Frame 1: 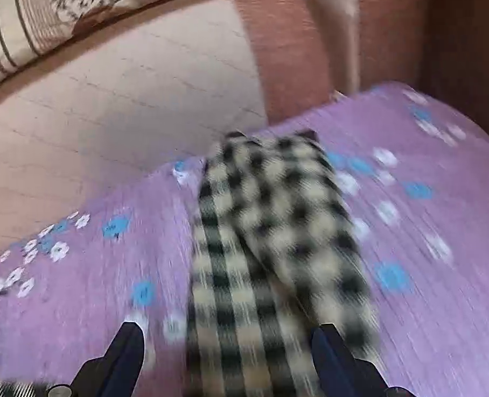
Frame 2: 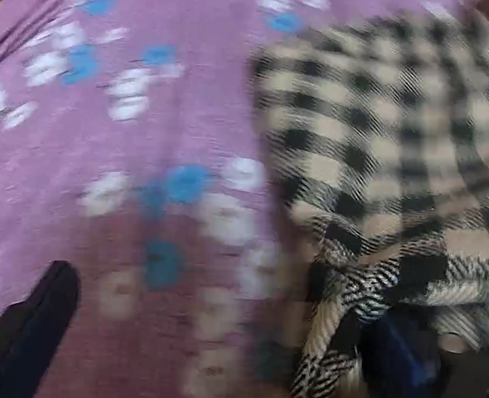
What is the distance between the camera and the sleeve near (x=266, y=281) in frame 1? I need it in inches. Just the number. 8.3
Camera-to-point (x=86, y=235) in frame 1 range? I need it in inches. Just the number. 11.4
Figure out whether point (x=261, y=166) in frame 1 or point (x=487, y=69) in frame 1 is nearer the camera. point (x=261, y=166) in frame 1
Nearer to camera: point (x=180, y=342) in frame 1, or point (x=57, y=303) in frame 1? point (x=180, y=342) in frame 1
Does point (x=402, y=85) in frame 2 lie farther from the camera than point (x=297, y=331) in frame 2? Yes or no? Yes.
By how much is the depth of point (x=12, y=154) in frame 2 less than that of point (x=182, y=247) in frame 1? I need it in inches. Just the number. 2.1
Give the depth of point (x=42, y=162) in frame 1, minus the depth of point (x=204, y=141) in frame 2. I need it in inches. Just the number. 4.3
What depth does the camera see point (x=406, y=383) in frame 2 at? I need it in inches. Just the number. 2.9
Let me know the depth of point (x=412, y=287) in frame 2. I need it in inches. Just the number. 3.9
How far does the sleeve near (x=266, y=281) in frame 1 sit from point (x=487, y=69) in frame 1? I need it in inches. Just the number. 14.5
